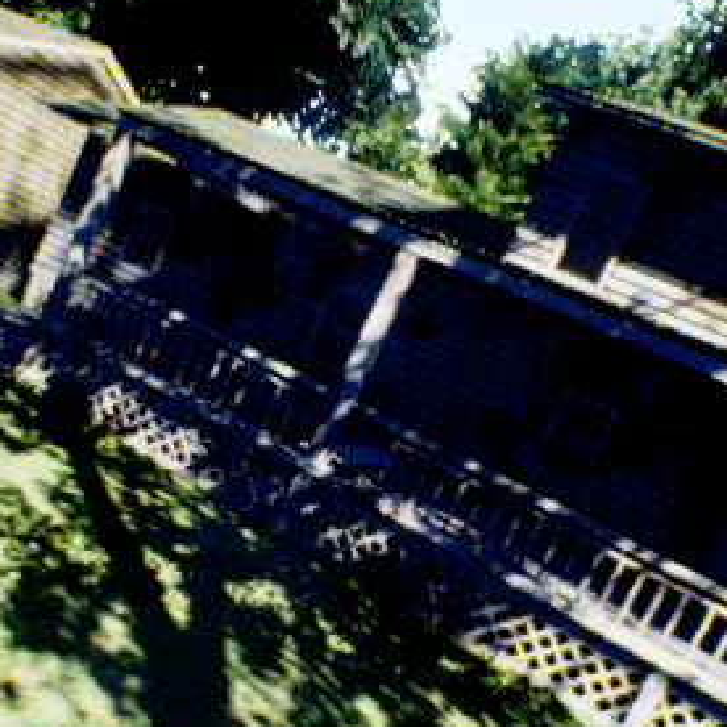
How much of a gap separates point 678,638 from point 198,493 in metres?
6.90

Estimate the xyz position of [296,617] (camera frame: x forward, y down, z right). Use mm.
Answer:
(8656, 2688, -722)

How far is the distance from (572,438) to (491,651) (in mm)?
5685

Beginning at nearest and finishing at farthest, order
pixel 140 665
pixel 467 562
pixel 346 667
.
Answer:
pixel 140 665, pixel 346 667, pixel 467 562

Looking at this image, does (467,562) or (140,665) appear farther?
(467,562)

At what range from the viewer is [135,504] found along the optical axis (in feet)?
32.4

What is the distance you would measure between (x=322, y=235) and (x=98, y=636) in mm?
11829

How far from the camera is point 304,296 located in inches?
676

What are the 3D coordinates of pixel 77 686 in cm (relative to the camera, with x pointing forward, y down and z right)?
(560, 225, -199)

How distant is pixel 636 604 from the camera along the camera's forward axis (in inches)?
500

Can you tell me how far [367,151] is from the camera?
8038 centimetres

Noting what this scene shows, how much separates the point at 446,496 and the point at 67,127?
15.6 m

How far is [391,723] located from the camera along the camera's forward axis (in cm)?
731

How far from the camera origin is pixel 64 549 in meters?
7.53

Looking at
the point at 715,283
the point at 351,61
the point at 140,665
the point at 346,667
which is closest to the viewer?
the point at 140,665

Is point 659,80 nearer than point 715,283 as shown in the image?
No

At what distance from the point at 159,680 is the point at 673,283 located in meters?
11.8

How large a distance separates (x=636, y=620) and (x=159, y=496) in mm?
6649

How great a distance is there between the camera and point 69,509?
8730mm

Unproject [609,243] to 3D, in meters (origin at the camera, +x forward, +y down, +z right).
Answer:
(15.65, -2.10, 4.38)

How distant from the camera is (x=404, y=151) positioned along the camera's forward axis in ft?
268

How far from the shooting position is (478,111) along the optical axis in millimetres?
33325

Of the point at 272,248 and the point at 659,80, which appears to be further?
the point at 659,80
